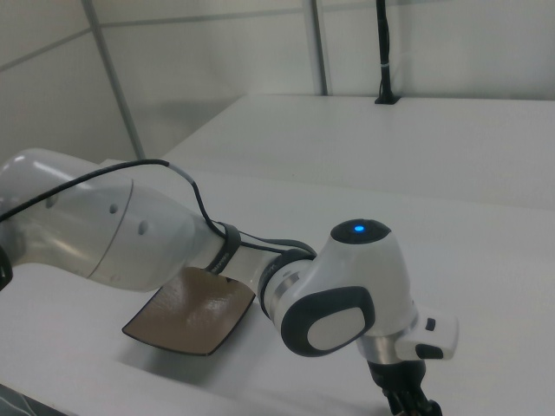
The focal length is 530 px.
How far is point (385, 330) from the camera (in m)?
0.637
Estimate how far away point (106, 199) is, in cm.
48.7
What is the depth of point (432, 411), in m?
0.669
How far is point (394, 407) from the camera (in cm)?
79.9
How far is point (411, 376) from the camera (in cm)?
67.9
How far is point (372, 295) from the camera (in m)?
0.612
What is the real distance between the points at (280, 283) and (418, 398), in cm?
24.7
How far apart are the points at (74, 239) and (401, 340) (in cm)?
39.5
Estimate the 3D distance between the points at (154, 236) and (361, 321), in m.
0.257
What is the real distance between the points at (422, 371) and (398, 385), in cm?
3.9
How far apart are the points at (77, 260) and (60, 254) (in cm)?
1.6
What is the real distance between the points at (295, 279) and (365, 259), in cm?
8.7
